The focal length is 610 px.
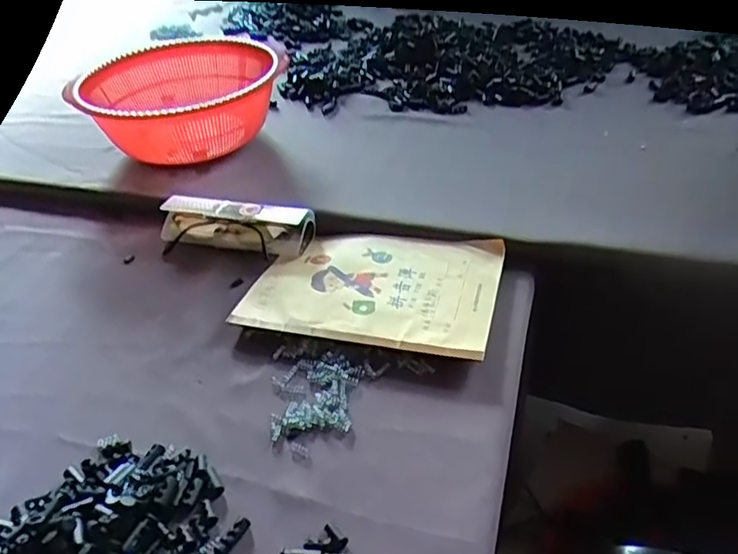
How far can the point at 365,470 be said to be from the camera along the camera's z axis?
15.80 inches

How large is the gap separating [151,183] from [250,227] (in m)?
0.175

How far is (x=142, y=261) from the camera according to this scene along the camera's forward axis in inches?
24.11

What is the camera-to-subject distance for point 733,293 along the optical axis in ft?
1.657

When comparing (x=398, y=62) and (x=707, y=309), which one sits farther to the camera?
(x=398, y=62)

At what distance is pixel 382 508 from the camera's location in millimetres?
378

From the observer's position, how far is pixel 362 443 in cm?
41.8

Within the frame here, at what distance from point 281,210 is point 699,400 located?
0.466 m

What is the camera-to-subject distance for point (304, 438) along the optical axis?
42.0cm

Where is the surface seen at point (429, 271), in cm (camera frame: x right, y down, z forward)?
(5.3, -0.4, 53.6)

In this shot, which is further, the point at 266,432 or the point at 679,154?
the point at 679,154

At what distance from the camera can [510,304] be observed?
0.506m

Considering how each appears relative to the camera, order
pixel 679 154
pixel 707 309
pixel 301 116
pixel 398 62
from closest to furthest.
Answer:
pixel 707 309 → pixel 679 154 → pixel 301 116 → pixel 398 62

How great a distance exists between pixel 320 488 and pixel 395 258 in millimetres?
231

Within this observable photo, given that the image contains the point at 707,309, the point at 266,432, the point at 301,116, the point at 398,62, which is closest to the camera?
the point at 266,432

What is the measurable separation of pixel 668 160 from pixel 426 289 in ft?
1.096

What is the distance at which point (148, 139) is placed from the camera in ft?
2.249

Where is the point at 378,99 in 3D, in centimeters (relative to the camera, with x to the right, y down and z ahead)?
(1.3, -24.4, 83.8)

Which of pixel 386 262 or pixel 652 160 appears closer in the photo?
pixel 386 262

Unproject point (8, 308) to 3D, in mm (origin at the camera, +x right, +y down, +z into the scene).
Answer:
(-336, 29, 568)

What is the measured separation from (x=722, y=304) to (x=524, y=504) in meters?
0.340

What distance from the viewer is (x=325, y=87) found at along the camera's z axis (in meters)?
0.840

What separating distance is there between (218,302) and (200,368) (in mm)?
79
